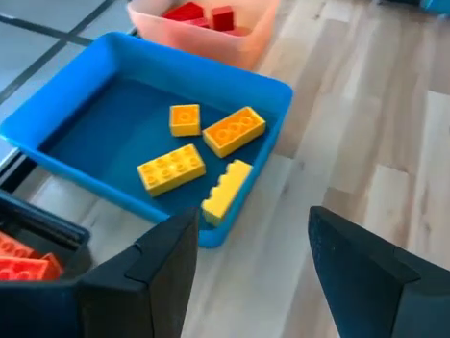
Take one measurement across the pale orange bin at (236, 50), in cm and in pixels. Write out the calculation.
Actual size ≈ 18.6 cm
Edges: (138, 30), (272, 30)
Apparent size = 272 - 138 = 134 px
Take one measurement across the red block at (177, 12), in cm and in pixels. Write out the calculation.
Actual size ≈ 6.2 cm
Edges: (163, 14), (202, 9)
Apparent size = √((202 - 163)² + (14 - 9)²) = 39 px
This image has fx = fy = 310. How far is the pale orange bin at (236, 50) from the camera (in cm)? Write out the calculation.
Distance from the camera = focal length · actual size / apparent size = 310 · 18.6 / 134 = 43.0 cm
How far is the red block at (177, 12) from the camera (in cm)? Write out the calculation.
Distance from the camera = focal length · actual size / apparent size = 310 · 6.2 / 39 = 49.3 cm
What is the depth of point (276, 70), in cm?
43.7
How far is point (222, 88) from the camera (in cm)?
37.3
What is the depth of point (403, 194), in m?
0.33
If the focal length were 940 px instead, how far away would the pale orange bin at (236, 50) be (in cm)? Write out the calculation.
Distance from the camera = focal length · actual size / apparent size = 940 · 18.6 / 134 = 130.5 cm
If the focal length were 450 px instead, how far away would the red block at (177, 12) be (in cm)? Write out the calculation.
Distance from the camera = focal length · actual size / apparent size = 450 · 6.2 / 39 = 71.5 cm
